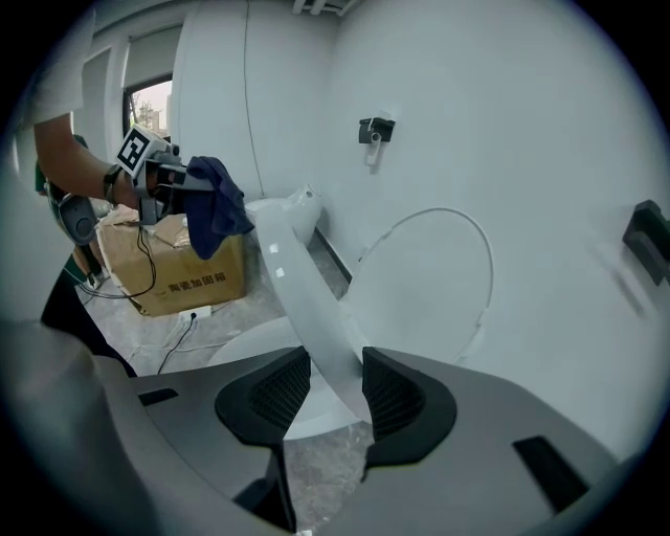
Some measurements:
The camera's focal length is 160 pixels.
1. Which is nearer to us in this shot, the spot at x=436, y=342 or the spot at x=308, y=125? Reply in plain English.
Between the spot at x=436, y=342 and the spot at x=308, y=125, the one more in the foreground is the spot at x=436, y=342.
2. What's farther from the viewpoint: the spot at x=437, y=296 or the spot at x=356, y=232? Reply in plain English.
For the spot at x=437, y=296 versus the spot at x=356, y=232, the deeper object is the spot at x=356, y=232.
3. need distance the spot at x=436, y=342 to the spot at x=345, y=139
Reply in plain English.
distance from the spot at x=436, y=342 to the spot at x=345, y=139 is roughly 132.6 centimetres
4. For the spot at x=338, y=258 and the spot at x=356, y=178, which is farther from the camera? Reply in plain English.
Looking at the spot at x=338, y=258 and the spot at x=356, y=178, the one further back is the spot at x=338, y=258.
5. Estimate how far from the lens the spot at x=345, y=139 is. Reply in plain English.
Along the camera's viewing axis, the spot at x=345, y=139 is 97.6 centimetres out.
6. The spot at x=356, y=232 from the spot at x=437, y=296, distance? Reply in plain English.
The actual distance between the spot at x=356, y=232 and the spot at x=437, y=296 is close to 84.4 centimetres.
